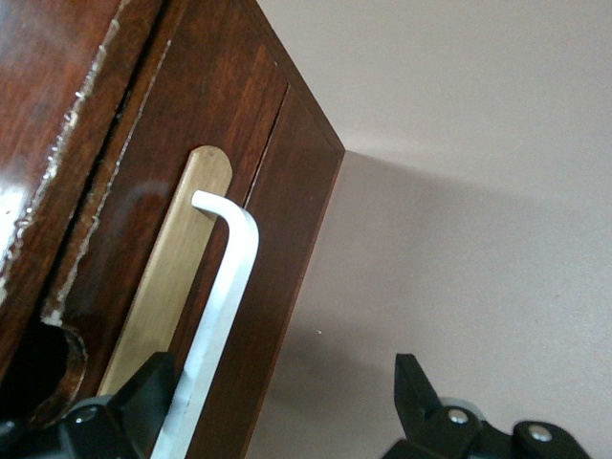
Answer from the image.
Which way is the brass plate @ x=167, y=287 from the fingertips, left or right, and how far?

Left 4.9 cm.

